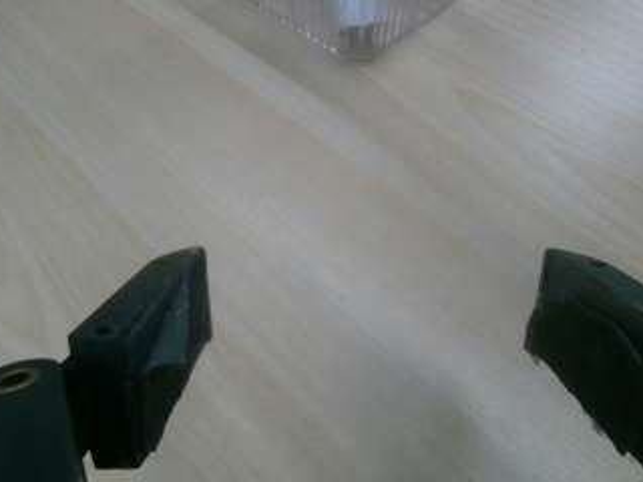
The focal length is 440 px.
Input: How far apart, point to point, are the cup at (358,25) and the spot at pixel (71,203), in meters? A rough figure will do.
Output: It's about 0.14 meters.
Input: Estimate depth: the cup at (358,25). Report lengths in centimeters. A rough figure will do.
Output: Around 19 centimeters.
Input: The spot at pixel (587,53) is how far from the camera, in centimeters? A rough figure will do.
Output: 21 centimeters from the camera.
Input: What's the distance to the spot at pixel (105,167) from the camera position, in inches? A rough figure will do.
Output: Somewhere near 7 inches.
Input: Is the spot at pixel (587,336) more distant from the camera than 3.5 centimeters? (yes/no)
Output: Yes.
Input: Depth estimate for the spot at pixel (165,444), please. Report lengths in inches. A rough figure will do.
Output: Close to 5 inches.
